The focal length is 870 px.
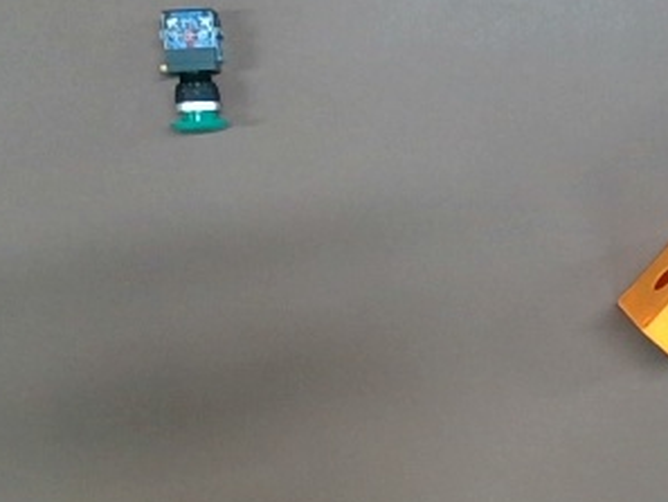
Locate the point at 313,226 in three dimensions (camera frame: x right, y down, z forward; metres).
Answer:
(-0.013, -0.017, 0.614)

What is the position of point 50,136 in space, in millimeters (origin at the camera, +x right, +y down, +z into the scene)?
(-194, -79, 616)

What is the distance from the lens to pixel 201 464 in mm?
658

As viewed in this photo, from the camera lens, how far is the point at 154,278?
631mm

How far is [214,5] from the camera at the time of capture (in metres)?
0.588

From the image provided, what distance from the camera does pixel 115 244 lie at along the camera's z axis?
628mm

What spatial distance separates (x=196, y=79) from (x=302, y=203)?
10.9 centimetres

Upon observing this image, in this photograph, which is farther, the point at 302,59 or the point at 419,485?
the point at 419,485

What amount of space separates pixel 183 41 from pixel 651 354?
389 mm

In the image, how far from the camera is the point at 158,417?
2.142ft

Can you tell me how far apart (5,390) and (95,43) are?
0.261 meters

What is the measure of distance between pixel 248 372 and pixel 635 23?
36.4cm

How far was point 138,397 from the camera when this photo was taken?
65.1 centimetres

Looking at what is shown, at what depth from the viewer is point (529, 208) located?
59.8cm

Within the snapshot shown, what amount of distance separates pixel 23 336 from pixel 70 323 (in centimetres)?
3.7

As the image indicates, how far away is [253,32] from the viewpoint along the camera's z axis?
1.935ft

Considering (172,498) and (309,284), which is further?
(172,498)

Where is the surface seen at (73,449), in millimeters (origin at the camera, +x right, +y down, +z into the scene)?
(-192, 147, 663)

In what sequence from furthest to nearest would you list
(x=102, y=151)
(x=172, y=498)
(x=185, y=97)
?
(x=172, y=498), (x=102, y=151), (x=185, y=97)

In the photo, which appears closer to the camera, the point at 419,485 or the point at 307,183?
the point at 307,183

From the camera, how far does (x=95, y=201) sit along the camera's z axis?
623 millimetres

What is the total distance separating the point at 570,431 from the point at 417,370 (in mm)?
123

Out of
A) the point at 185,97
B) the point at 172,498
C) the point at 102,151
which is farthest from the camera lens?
the point at 172,498
